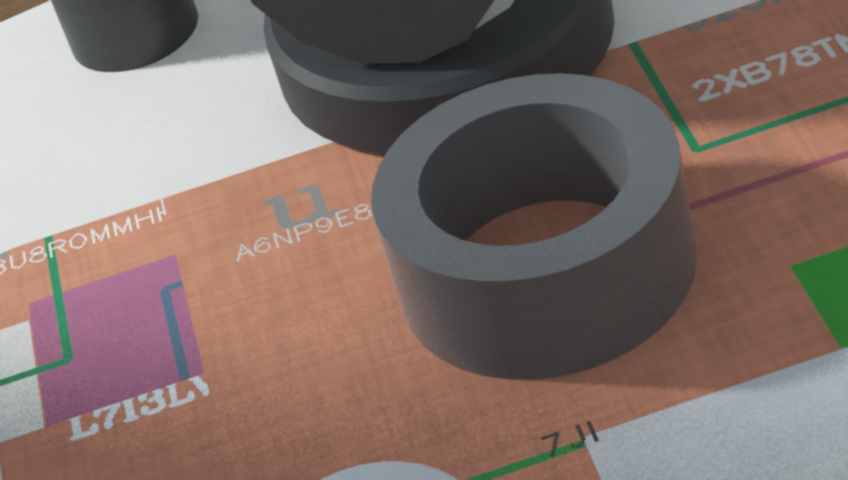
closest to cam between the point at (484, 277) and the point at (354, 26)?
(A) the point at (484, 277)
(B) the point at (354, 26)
(A) the point at (484, 277)
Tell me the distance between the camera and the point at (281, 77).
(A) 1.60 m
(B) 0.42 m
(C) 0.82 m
(C) 0.82 m
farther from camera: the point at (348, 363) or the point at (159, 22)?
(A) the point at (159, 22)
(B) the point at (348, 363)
(A) the point at (159, 22)
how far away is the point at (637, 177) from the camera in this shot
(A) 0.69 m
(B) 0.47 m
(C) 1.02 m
(A) 0.69 m
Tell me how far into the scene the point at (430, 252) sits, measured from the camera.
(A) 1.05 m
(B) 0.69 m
(B) 0.69 m
